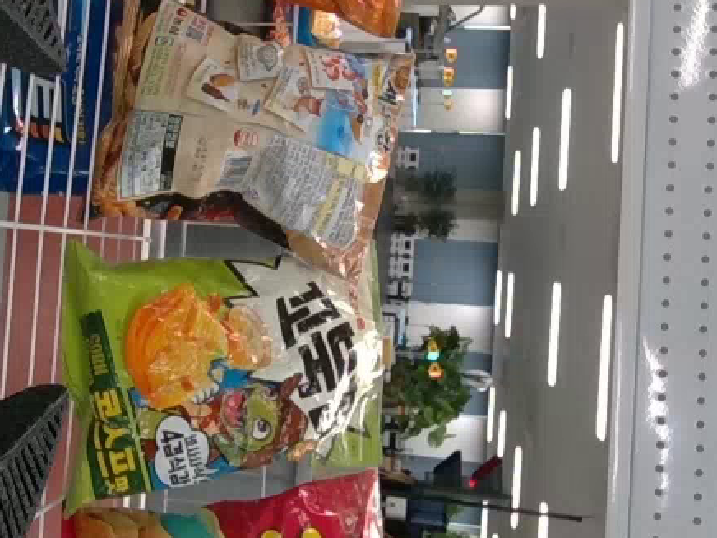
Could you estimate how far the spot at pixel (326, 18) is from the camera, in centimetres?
It's 148.2 cm away.
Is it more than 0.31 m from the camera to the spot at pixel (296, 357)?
yes
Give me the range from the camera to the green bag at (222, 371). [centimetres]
Its depth is about 40.9 cm.
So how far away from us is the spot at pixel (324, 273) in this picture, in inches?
18.2 in.
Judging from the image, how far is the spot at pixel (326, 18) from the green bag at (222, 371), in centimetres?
Estimated: 125.5 cm.
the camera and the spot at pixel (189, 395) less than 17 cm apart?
no
